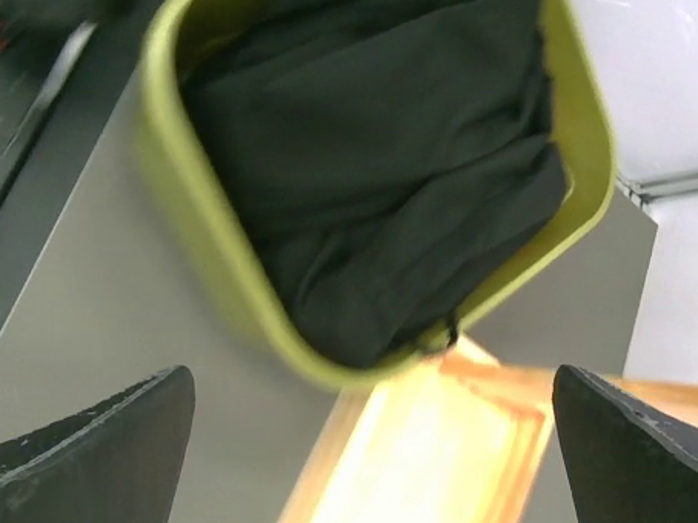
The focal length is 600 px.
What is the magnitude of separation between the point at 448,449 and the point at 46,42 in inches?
20.30

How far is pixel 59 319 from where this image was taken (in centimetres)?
45.5

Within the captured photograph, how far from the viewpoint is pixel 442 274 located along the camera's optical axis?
1.264ft

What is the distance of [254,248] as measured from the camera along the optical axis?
1.336ft

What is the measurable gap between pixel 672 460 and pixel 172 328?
0.455 m

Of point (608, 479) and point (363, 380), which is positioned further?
point (363, 380)

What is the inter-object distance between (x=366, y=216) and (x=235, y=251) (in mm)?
91

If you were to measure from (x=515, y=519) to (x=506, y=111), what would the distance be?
43.6 cm

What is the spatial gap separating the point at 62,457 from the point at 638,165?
923mm

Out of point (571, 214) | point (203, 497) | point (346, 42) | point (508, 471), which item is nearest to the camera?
point (346, 42)

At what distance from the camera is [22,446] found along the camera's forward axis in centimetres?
9.5

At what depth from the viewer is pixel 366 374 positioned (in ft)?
1.305

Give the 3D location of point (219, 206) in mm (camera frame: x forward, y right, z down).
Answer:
(357, -75, -31)

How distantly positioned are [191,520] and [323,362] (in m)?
0.215

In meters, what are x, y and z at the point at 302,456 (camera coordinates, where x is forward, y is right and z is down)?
(0.547, -0.043, 0.179)

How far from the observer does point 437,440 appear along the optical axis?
62.4cm

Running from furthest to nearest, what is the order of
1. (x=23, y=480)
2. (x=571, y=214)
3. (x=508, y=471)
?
(x=508, y=471)
(x=571, y=214)
(x=23, y=480)

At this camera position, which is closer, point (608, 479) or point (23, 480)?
point (23, 480)

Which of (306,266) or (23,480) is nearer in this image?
(23,480)

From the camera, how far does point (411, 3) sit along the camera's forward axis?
38.8 centimetres

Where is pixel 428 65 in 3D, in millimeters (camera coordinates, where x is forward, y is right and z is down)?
(375, 49, -120)

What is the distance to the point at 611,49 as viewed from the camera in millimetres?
697

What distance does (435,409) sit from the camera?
62.6cm
